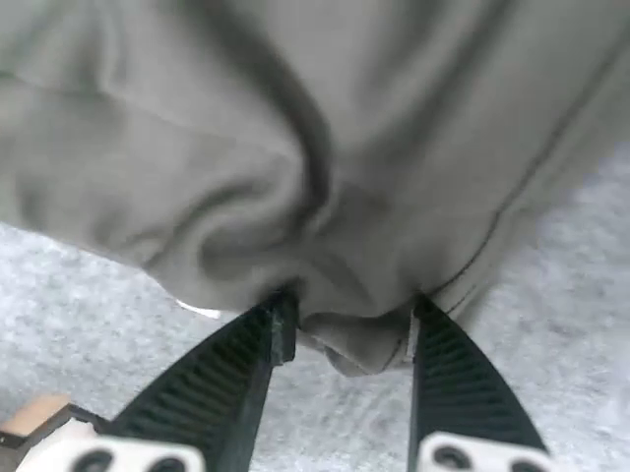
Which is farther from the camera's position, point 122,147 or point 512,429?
point 122,147

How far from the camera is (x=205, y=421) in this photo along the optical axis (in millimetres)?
85

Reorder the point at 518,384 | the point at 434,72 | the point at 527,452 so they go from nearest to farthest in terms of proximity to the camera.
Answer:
the point at 527,452 < the point at 434,72 < the point at 518,384

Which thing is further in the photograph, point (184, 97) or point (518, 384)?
point (518, 384)

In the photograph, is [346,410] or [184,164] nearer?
[184,164]

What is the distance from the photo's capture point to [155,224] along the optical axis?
131mm

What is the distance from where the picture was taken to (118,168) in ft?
0.413

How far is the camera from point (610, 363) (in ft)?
0.478

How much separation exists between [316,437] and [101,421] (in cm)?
9.9

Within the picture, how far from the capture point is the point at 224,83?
0.109 m

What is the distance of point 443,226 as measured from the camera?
12.0cm

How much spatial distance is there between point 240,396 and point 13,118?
0.100 m

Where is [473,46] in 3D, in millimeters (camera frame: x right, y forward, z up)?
(33, 97, 41)

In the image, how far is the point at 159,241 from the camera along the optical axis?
13.3cm

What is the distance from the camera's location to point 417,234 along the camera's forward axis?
0.123m

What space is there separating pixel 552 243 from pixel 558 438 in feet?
0.301

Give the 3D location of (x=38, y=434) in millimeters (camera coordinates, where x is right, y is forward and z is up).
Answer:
(-138, 214, -96)

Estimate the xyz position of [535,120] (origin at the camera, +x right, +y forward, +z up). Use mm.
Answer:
(49, 103, 27)

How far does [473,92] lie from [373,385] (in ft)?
0.362

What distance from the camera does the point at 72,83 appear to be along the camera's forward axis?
0.117 meters

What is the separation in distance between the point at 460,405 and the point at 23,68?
13.5 centimetres

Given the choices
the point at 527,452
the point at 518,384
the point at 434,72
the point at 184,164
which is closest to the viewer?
the point at 527,452

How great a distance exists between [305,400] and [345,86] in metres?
0.123
